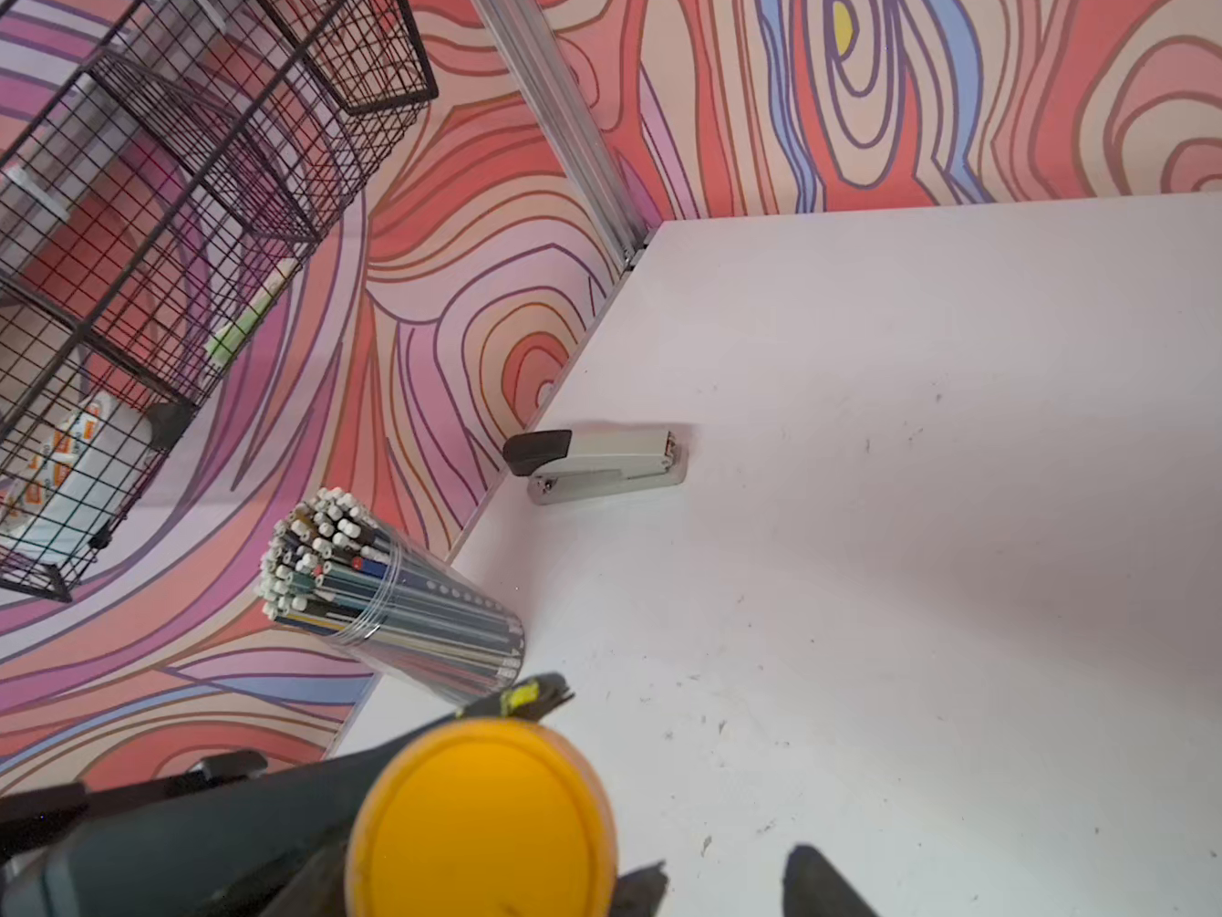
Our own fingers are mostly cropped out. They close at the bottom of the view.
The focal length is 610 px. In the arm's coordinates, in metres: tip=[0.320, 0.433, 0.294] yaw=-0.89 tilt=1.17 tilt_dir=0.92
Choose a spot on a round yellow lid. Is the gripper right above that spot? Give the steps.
Round yellow lid: at (479, 873)
Where the gripper would land: (576, 882)
Offset right in the picture ≈ 0.002 m
Offset up in the picture ≈ -0.003 m
Picture right, in the arm's axes = (cos(yaw), sin(yaw)) = (cos(-0.89), sin(-0.89)) = (0.629, -0.777)
Picture up, in the arm's axes = (-sin(yaw), cos(yaw)) = (0.777, 0.629)
Move = offset right × picture right + offset up × picture up = 0.002 × (0.629, -0.777) + (-0.003) × (0.777, 0.629) = (-0.001, -0.003) m
Target = tip + move = (0.320, 0.433) + (-0.001, -0.003) = (0.319, 0.430) m
Length of the move = √((-0.001)² + (-0.003)²) = 0.003 m
Lined up (within 0.02 m)? 0.003 < 0.02, so yes
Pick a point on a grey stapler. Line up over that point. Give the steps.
Grey stapler: at (602, 462)
Where the gripper would land: (576, 882)
Offset right in the picture ≈ -0.108 m (as if seen from straight overhead; perspective puts the point's pixel right of the landing spot)
Offset up in the picture ≈ 0.318 m
Picture right, in the arm's axes = (cos(yaw), sin(yaw)) = (cos(-0.89), sin(-0.89)) = (0.629, -0.777)
Picture up, in the arm's axes = (-sin(yaw), cos(yaw)) = (0.777, 0.629)
Move = offset right × picture right + offset up × picture up = -0.108 × (0.629, -0.777) + 0.318 × (0.777, 0.629) = (0.179, 0.284) m
Target = tip + move = (0.320, 0.433) + (0.179, 0.284) = (0.499, 0.717) m
Length of the move = √(0.179² + 0.284²) = 0.336 m
Lined up already (within 0.02 m)? 0.336 ≥ 0.02, so no
